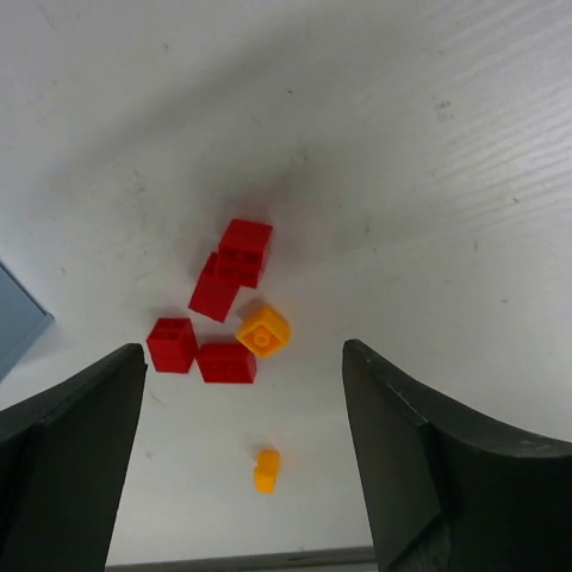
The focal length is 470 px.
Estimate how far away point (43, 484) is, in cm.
8.0
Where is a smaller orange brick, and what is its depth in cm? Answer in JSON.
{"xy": [266, 470], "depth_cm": 24.8}
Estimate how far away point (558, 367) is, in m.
0.186
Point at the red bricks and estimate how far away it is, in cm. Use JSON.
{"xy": [215, 287], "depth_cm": 17.9}
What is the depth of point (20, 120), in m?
0.171
